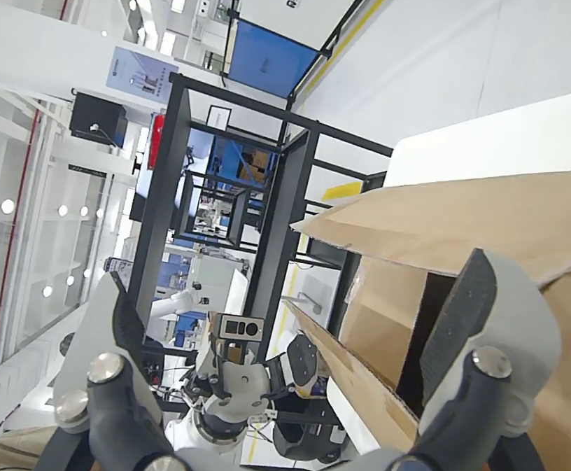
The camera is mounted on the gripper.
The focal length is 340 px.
From the viewpoint, the point at (141, 91) is farther than the point at (530, 167) by approximately 3.226 m.
Straight-line distance, the point at (491, 26) to the point at (92, 110): 3.716 m.
The depth of the point at (362, 350) is 0.408 m.
